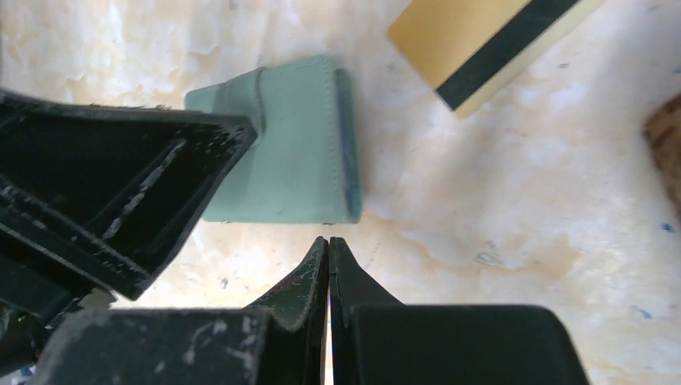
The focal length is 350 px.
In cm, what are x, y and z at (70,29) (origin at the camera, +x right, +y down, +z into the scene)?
(-21.6, -13.2, 27.4)

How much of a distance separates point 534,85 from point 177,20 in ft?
0.69

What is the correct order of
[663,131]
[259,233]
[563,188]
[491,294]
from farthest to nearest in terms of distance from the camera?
1. [259,233]
2. [491,294]
3. [563,188]
4. [663,131]

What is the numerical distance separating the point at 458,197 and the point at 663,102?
0.08 m

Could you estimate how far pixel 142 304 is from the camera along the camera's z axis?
295mm

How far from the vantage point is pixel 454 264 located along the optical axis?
16.3cm

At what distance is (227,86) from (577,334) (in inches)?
7.84

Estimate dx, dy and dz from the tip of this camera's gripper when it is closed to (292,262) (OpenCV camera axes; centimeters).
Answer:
(-2.5, 2.0, 6.0)

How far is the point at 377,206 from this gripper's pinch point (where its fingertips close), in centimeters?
3.8

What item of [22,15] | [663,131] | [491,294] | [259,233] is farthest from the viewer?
[22,15]

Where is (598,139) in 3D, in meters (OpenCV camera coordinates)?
(0.096, -0.021, 0.128)

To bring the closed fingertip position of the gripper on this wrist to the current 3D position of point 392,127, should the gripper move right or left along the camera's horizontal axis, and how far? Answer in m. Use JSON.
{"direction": "right", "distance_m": 0.028}

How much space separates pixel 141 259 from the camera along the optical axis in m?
0.12

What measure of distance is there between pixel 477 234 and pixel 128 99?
25.7cm

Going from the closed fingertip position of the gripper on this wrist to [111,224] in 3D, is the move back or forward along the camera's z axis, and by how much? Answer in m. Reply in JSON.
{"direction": "back", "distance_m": 0.030}

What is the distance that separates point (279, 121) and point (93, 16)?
0.669 feet

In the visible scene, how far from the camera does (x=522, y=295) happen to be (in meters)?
0.15

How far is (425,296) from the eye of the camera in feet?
0.57

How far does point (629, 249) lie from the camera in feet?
0.43

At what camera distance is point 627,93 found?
122 mm

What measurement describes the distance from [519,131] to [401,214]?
64mm

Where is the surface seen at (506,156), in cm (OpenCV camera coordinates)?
(6.9, -1.6, 14.4)

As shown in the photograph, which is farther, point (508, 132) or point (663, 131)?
point (508, 132)

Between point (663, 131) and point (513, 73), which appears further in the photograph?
point (513, 73)

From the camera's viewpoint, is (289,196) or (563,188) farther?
(289,196)

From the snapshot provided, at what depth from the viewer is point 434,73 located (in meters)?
0.15

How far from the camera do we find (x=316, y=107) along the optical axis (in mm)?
161
